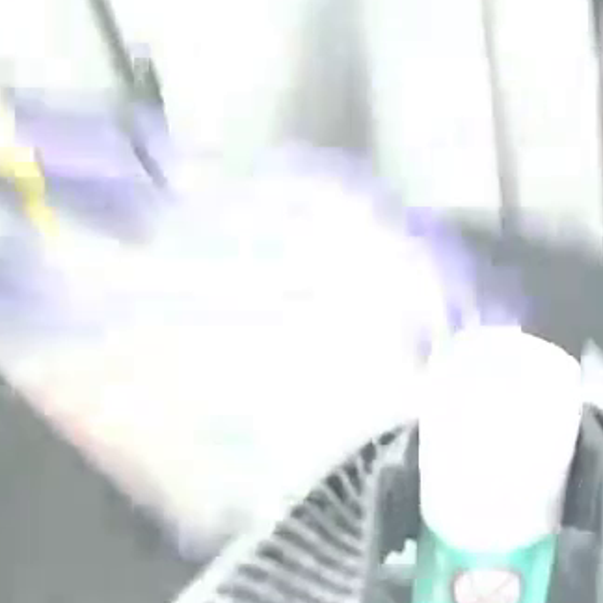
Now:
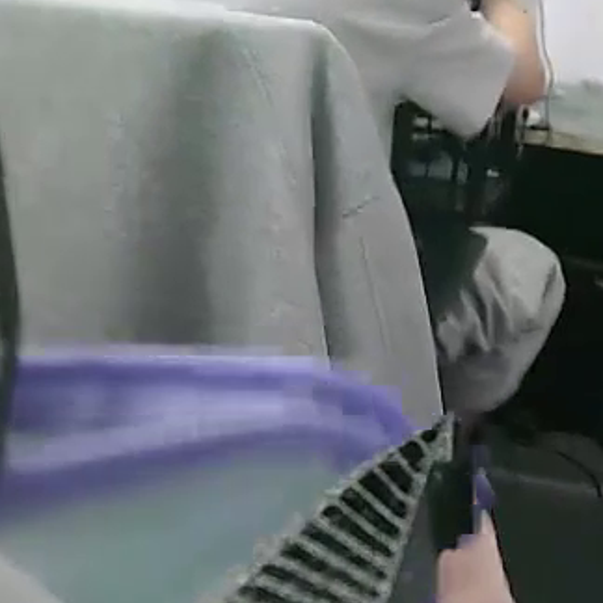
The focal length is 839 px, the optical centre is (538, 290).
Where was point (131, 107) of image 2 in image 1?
out of view
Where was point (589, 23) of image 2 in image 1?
out of view
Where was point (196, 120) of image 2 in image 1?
out of view
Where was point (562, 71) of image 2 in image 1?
out of view
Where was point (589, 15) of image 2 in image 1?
out of view
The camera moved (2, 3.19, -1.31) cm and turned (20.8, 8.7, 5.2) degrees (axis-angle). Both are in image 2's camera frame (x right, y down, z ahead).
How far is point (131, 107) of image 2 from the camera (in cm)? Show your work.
Same point in image 1: out of view, so can't triangulate
Estimated depth: about 54.4 cm
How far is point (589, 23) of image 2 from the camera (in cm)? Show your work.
Same point in image 1: out of view, so can't triangulate
Estimated depth: about 163.5 cm
